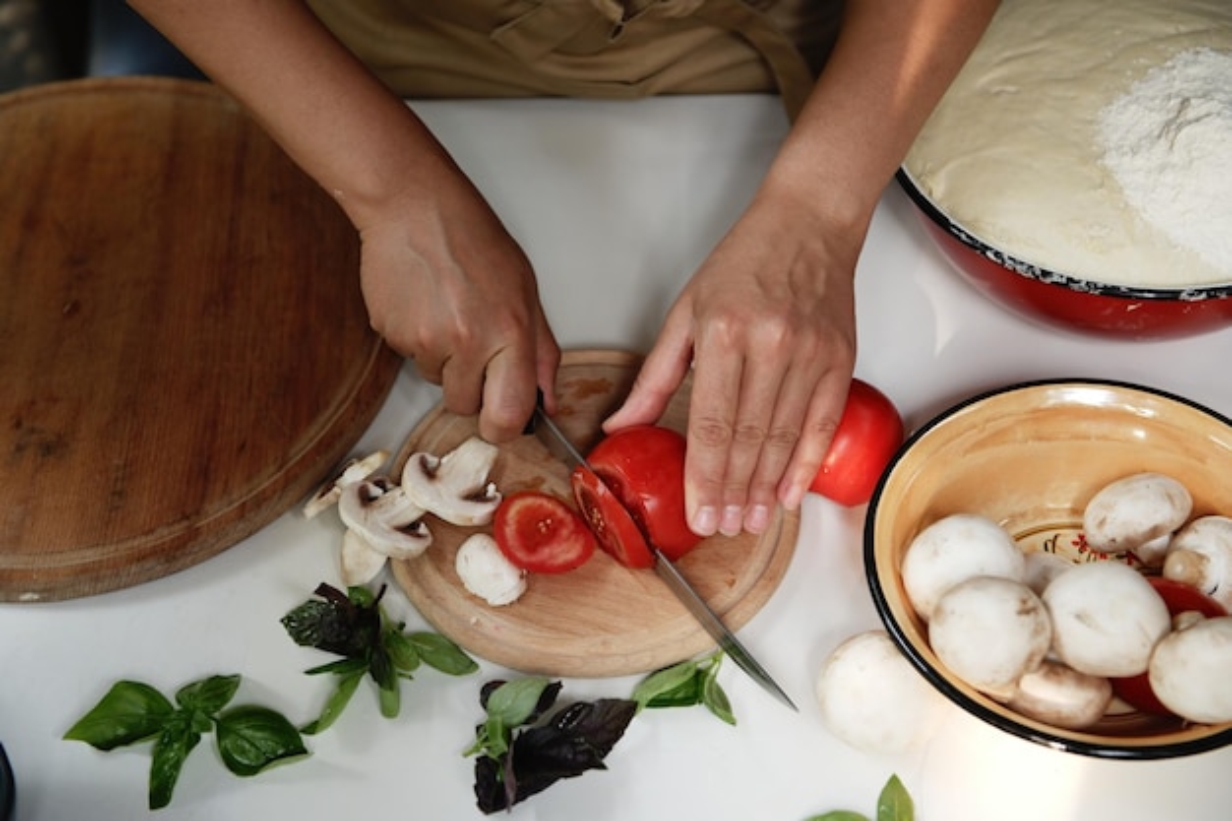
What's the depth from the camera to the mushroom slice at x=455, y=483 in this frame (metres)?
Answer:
1.047 metres
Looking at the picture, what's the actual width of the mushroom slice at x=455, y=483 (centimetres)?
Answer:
4.2 centimetres
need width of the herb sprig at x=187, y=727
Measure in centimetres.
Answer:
6.0 centimetres
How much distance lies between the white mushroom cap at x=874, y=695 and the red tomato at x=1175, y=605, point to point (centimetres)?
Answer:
15.1 centimetres
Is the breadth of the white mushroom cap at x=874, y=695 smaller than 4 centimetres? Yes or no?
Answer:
no
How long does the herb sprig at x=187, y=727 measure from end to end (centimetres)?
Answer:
11.1 centimetres
